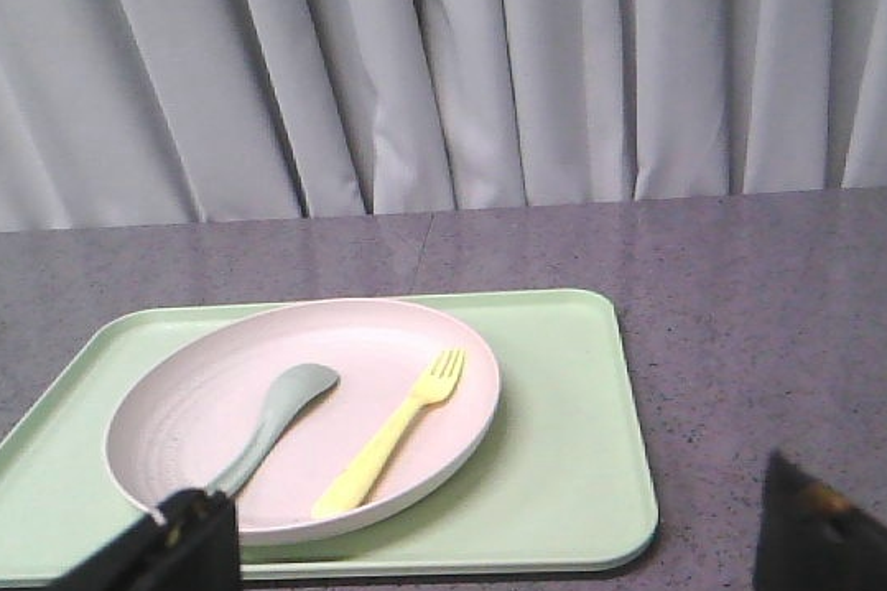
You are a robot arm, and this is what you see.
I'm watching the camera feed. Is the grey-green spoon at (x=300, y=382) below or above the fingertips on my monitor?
above
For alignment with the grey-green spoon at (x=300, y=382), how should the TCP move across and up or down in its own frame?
left by 11.5 cm; down by 14.5 cm
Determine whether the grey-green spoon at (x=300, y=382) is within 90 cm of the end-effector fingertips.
yes
